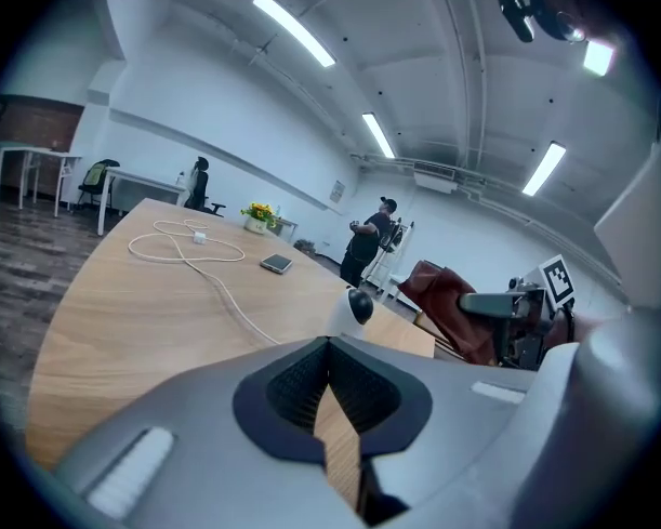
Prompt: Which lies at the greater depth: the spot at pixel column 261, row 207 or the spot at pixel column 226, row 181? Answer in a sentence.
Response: When the spot at pixel column 261, row 207 and the spot at pixel column 226, row 181 are compared by camera distance, the farther is the spot at pixel column 226, row 181.

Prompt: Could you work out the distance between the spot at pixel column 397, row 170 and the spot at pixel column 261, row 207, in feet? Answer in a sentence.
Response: The spot at pixel column 397, row 170 and the spot at pixel column 261, row 207 sit about 14.5ft from each other.

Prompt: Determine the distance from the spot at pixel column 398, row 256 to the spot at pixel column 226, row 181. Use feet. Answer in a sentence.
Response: The distance separating the spot at pixel column 398, row 256 and the spot at pixel column 226, row 181 is roughly 13.0ft.

